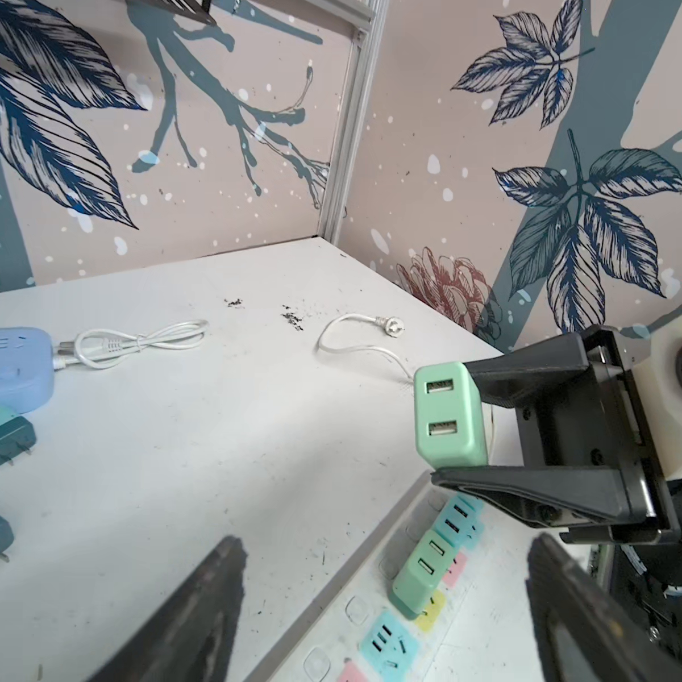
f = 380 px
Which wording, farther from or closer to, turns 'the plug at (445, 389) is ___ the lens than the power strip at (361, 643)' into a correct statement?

closer to

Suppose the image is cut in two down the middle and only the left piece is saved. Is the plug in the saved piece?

no

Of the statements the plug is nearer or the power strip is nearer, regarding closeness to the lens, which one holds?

the plug is nearer

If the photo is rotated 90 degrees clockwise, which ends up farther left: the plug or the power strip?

the power strip

